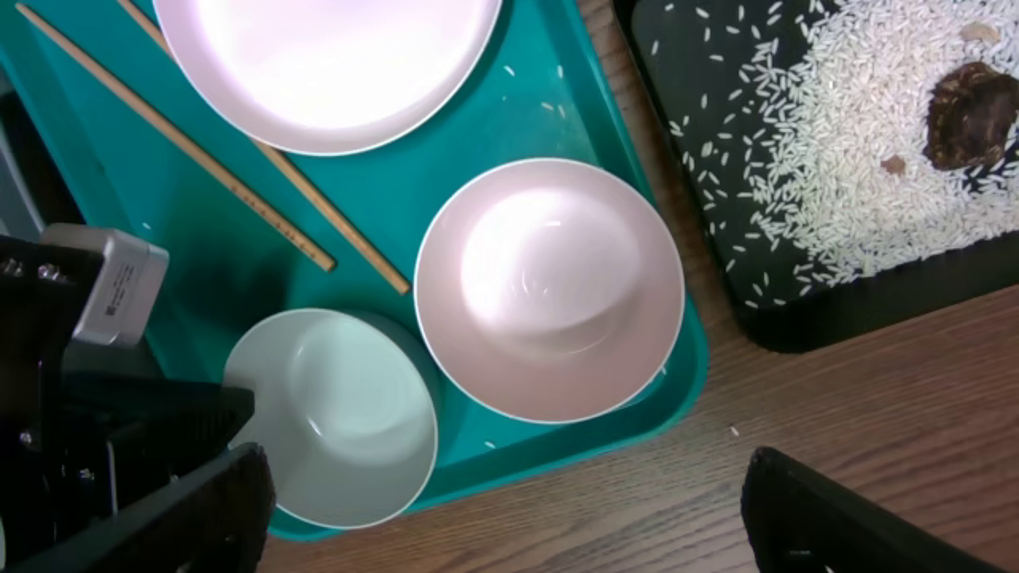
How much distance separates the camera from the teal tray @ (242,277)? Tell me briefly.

Depth: 311mm.

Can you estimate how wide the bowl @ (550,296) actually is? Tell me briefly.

122mm or so.

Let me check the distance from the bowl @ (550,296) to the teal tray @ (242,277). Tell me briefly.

Around 186mm, point to point.

